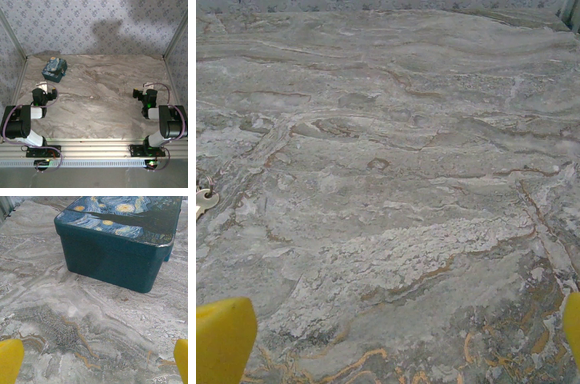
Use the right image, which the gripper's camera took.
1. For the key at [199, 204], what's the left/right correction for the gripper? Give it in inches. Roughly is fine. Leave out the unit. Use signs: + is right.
-5
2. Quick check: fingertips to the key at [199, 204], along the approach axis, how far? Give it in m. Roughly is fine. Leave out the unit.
0.10
